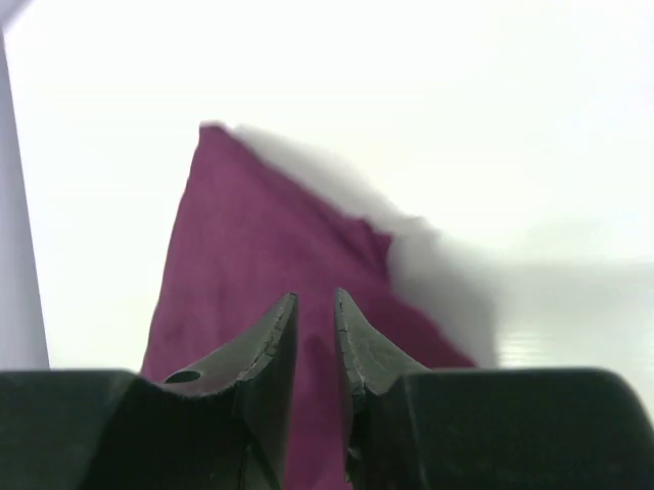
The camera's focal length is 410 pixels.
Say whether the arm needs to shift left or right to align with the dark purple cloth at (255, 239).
I'd say left.
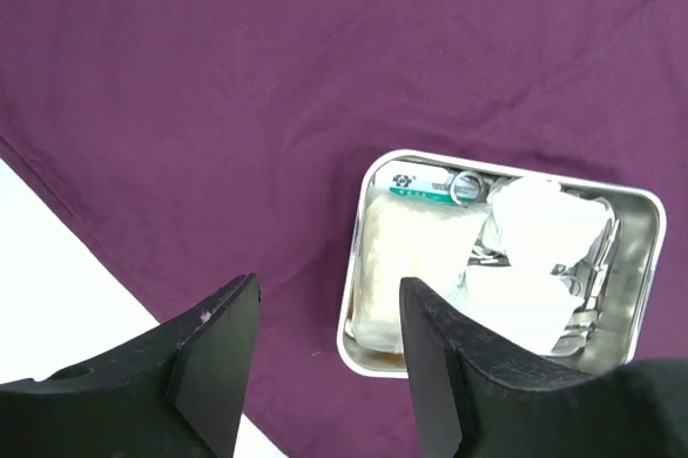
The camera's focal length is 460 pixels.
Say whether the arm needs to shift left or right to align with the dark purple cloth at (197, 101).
I'd say left.
